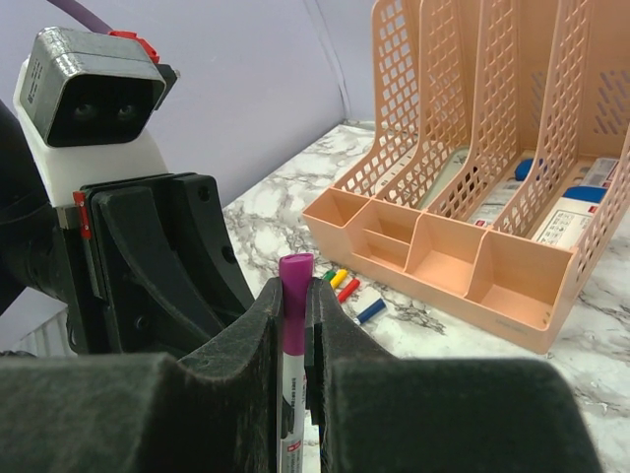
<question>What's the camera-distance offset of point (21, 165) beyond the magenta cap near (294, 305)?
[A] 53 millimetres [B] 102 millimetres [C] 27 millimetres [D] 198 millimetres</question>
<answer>A</answer>
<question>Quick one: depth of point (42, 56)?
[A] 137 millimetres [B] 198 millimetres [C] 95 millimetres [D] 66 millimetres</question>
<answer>A</answer>
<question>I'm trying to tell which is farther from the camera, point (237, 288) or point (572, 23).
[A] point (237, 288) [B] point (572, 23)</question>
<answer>B</answer>
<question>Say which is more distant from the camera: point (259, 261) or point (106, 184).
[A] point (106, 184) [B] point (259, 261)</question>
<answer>B</answer>
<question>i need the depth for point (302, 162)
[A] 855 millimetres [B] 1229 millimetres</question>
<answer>A</answer>
